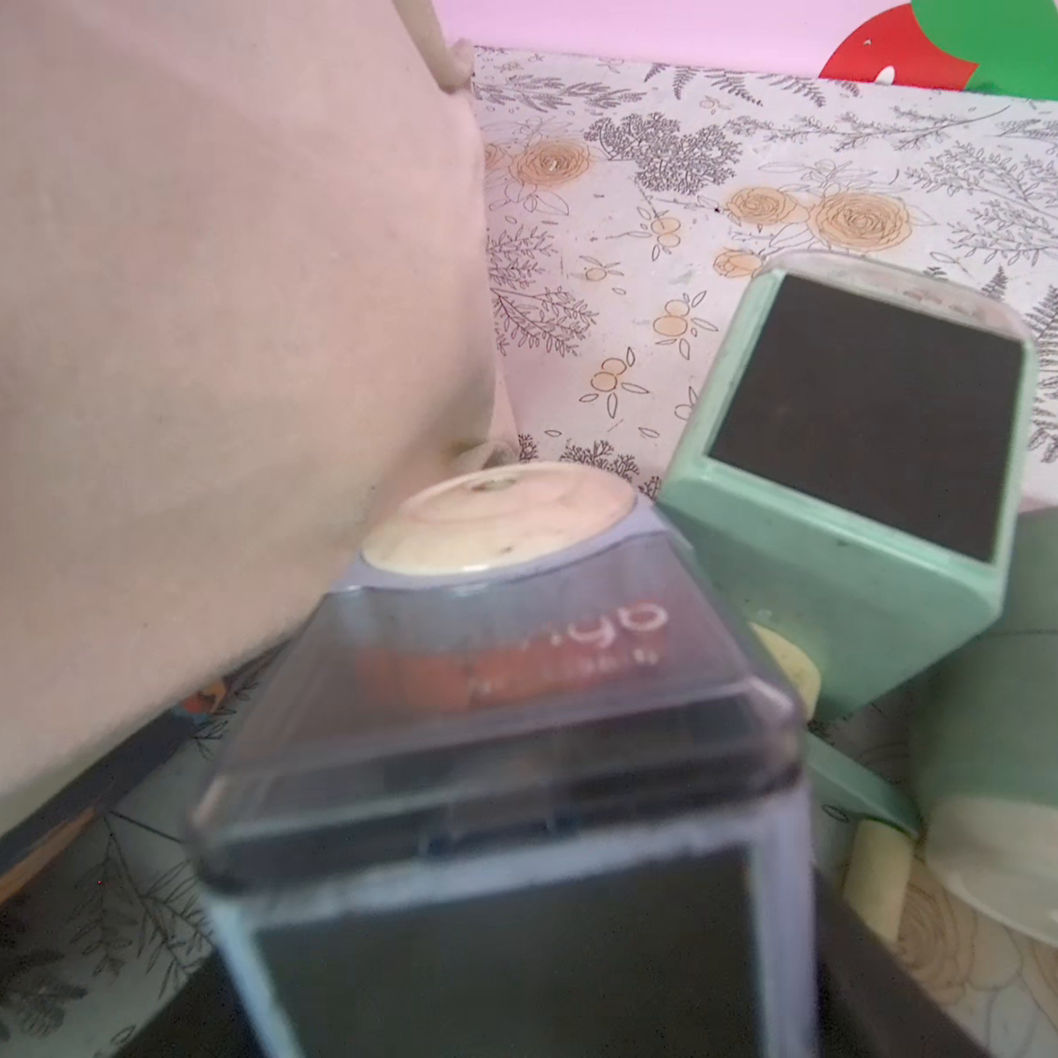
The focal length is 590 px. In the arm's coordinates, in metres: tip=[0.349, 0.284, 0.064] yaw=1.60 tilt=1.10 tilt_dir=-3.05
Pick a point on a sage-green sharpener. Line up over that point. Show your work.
Sage-green sharpener: pixel (844, 482)
Spot straight below the gripper: (569, 897)
Gap right in the image ~ 0.052 m
Gap up in the image ~ 0.047 m
Image right, in the arm's axes = (cos(yaw), sin(yaw)) = (cos(1.60), sin(1.60)) = (-0.029, 1.000)
Image up, in the arm's axes = (-sin(yaw), cos(yaw)) = (-1.000, -0.029)
Move = gap right * image right + gap up * image up = 0.052 * (-0.029, 1.000) + 0.047 * (-1.000, -0.029) = (-0.049, 0.051) m
Goal = tip + move = (0.349, 0.284) + (-0.049, 0.051) = (0.300, 0.335) m
Length of the move = sqrt((-0.049)**2 + 0.051**2) = 0.071 m
Lined up before moving (within 0.02 m)? 0.071 >= 0.02, so no
